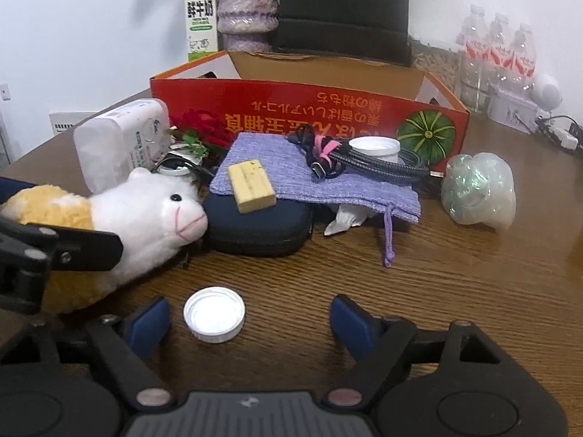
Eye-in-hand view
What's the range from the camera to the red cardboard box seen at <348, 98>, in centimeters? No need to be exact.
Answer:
27 cm from the camera.
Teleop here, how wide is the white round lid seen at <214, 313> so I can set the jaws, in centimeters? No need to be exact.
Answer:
My estimate is 3 cm.
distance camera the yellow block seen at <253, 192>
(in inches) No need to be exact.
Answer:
7 in from the camera.
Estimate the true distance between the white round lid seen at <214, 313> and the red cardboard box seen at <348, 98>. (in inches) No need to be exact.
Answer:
Approximately 9 in.
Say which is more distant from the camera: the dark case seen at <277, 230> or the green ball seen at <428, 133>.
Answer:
I'd go with the green ball.
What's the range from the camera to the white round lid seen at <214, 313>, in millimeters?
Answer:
I'd say 156 mm.
